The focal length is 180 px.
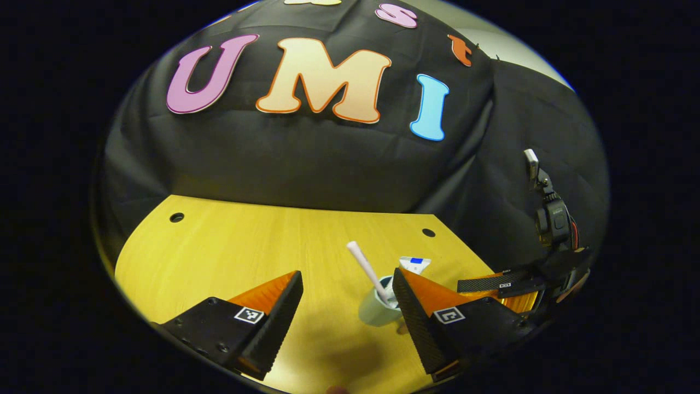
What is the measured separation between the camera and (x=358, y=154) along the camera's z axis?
1.844 ft

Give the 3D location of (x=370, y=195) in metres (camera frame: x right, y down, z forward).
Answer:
(0.081, -0.016, 0.675)

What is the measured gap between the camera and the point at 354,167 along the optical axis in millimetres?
585

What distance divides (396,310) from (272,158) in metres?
0.526

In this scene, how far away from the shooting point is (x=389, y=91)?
45.9 centimetres

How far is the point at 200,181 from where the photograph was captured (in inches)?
16.93

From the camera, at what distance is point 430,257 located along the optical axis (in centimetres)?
48.3

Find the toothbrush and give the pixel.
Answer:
[367, 271]

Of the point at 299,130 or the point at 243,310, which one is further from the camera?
the point at 299,130

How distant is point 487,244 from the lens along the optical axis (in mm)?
598

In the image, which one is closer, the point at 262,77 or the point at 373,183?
the point at 262,77

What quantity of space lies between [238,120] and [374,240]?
58.5 centimetres

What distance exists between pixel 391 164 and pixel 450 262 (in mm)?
443

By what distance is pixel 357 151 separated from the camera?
55.5cm

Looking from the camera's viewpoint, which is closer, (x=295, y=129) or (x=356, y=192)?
(x=295, y=129)

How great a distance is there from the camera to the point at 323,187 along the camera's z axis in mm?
595

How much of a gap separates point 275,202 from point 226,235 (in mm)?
231

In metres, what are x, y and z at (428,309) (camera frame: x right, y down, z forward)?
(0.048, 0.076, 0.078)

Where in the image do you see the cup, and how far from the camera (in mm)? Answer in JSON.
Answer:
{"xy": [375, 311], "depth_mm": 229}

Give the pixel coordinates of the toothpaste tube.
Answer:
(414, 264)
